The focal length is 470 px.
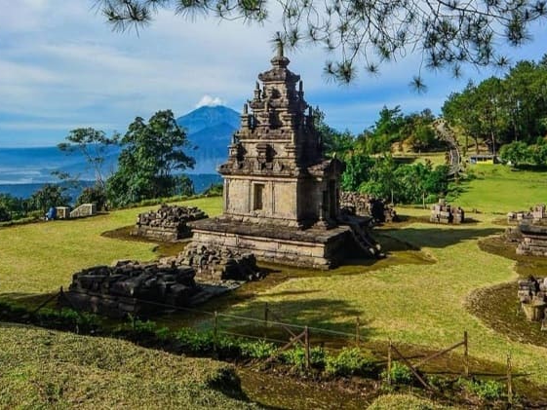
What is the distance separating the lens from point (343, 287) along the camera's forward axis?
1435cm

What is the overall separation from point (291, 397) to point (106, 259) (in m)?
12.7

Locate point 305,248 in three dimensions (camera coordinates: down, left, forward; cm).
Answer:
(163, -120, 1760)

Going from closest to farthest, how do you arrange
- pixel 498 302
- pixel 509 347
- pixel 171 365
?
pixel 171 365 → pixel 509 347 → pixel 498 302

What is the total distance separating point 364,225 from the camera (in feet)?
69.1

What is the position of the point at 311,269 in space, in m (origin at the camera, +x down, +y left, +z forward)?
(2.32, -1.37, 17.03)

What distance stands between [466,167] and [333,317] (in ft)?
159

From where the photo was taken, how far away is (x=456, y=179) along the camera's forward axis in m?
47.2

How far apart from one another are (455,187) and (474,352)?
3727 cm

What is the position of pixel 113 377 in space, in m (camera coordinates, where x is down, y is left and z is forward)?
(1.74, 1.61, 4.76)

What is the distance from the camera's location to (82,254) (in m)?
18.9

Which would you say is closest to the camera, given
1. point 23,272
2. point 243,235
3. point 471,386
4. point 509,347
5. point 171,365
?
point 171,365

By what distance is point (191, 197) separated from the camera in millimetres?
39555

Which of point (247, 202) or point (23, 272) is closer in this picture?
point (23, 272)

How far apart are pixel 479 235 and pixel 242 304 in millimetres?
15167

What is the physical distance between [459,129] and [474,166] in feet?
58.9

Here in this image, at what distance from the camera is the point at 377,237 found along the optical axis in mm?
23006

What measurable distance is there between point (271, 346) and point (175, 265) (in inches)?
258

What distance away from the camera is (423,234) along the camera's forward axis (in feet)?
77.5

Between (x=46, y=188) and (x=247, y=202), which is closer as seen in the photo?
(x=247, y=202)

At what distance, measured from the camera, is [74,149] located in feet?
158

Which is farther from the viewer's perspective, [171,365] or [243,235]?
[243,235]

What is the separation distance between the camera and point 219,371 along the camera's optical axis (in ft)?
17.4
